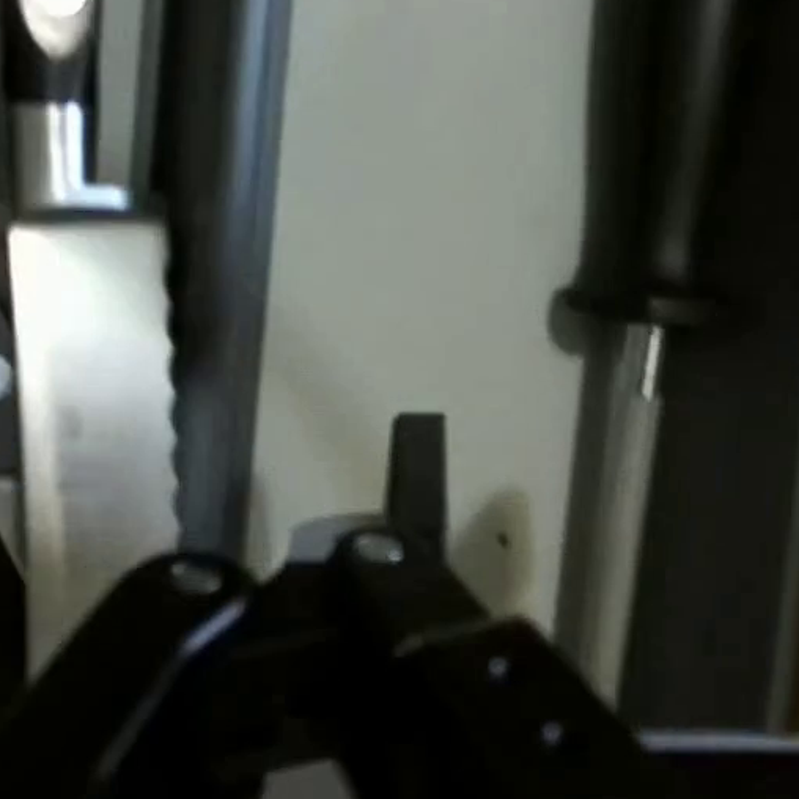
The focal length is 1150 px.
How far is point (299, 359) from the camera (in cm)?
22.9
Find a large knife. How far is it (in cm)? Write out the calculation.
Location: (88, 241)
Edges: (10, 229), (156, 218)
Span in pixels = √((156 - 10)² + (229 - 218)²) = 146 px
Real span ≈ 2.3 cm
Depth = focal length × real span / span in pixels = 1150 × 2.3 / 146 = 18.1 cm
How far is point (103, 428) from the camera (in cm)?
19.6
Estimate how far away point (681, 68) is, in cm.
22.6
